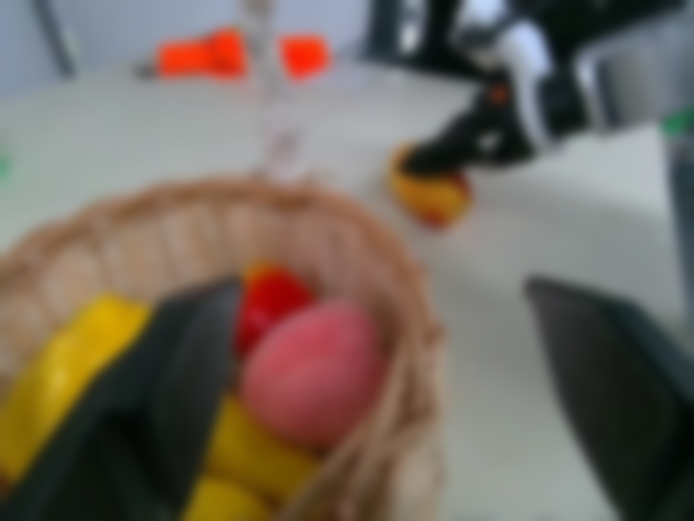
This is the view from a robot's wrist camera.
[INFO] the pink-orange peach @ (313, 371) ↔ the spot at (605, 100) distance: 0.231 m
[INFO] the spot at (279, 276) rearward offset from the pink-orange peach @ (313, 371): 0.062 m
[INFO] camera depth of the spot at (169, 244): 0.244 m
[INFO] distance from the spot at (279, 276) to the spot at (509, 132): 0.182 m
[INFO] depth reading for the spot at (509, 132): 0.289 m
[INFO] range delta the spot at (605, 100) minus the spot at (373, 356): 0.069 m
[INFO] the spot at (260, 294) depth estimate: 0.226 m
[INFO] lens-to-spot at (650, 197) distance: 0.418 m
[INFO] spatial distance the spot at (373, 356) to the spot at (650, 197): 0.385 m
